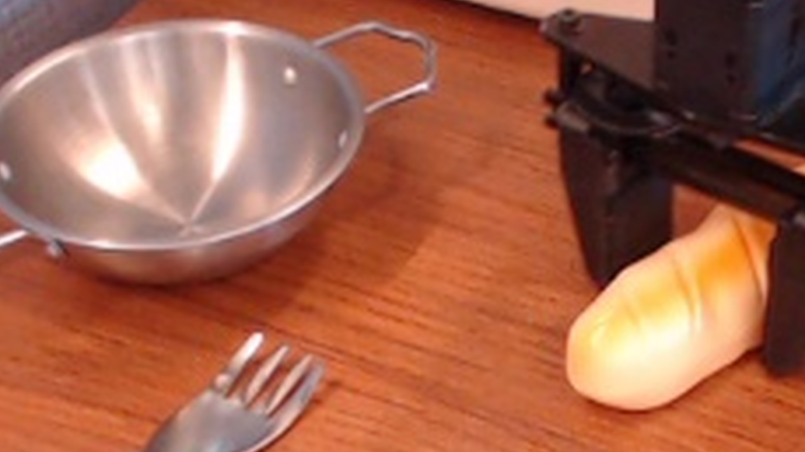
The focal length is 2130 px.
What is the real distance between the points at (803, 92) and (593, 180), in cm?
5.8
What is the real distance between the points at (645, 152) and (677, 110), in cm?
2.9
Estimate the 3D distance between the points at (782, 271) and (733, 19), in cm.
6.0
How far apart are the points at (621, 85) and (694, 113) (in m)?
0.036
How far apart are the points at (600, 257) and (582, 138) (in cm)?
3.5
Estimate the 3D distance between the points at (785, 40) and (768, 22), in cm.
1.1
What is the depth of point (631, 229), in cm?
53.6
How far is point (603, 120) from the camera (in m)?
0.509
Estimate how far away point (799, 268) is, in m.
0.485
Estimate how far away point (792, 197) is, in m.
0.488
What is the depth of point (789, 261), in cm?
48.6
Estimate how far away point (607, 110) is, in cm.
50.9
